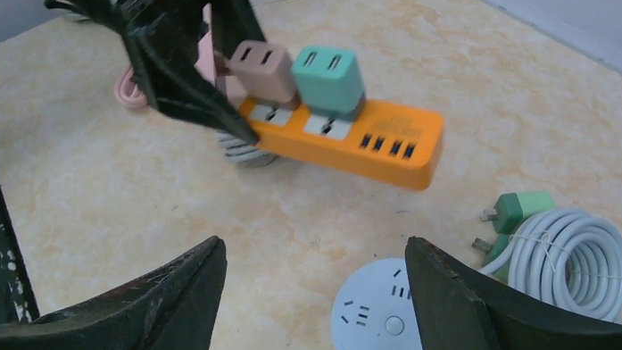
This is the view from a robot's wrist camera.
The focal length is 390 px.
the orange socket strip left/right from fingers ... 42 millimetres to the right
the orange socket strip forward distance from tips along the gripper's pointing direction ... 109 millimetres
